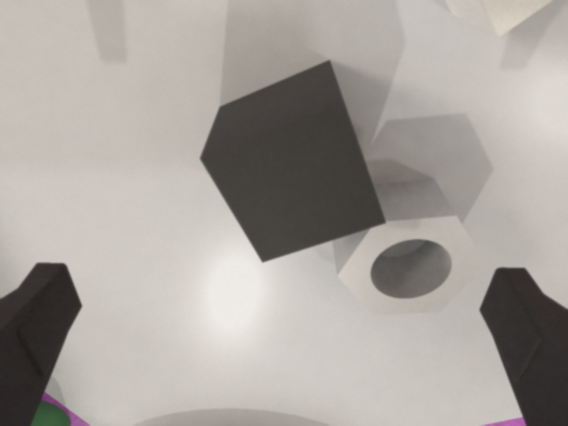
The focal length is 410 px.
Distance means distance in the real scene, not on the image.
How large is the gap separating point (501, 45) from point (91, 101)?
0.112 metres

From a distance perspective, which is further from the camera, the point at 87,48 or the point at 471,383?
the point at 471,383

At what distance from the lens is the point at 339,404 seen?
20.2 cm

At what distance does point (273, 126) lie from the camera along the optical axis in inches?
3.41

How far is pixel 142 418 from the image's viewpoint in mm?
210

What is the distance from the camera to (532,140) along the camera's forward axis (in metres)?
0.121

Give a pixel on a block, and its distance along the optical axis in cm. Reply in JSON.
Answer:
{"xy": [292, 165], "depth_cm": 9.0}

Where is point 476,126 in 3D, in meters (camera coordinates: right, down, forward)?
(0.056, -0.025, 0.119)

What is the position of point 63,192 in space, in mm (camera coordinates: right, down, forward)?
(-72, -7, 133)

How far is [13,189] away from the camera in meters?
0.132

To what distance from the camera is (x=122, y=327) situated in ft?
0.558

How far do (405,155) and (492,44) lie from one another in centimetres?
3.6

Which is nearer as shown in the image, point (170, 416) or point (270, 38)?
point (270, 38)

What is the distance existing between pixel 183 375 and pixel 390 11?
16.9 cm

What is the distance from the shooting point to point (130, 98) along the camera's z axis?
0.115 metres

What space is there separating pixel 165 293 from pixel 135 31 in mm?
95

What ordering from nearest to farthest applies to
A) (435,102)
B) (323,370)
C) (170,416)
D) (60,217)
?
(435,102) < (60,217) < (323,370) < (170,416)

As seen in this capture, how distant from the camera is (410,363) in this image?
7.19 inches
